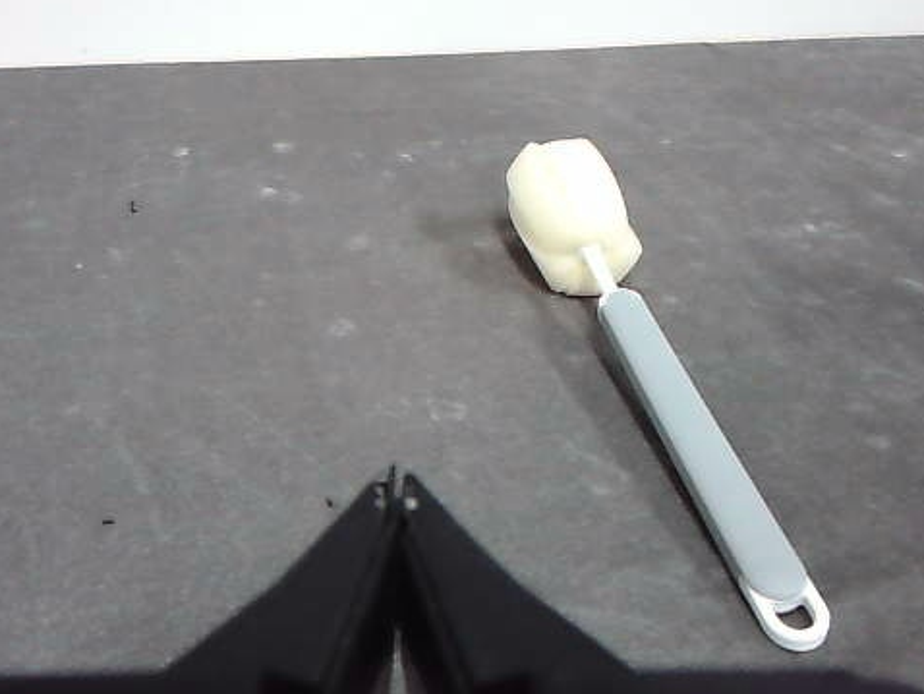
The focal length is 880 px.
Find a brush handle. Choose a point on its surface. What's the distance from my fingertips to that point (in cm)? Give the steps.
Where the fingertips would meet: at (395, 503), depth ≈ 13.3 cm
Brush handle: at (764, 565), depth ≈ 26.5 cm
Ahead = object depth - fingertip depth = 26.5 - 13.3 = 13.2 cm
Right of the fingertips ≈ 11.1 cm
Down from the fingertips ≈ 4.5 cm
Distance = sqrt(ahead^2 + right^2 + down^2) = sqrt(13.2^2 + 11.1^2 + 4.5^2) = 17.8 cm
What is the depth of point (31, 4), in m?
0.643
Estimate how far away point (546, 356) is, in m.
0.376
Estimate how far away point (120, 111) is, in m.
0.611
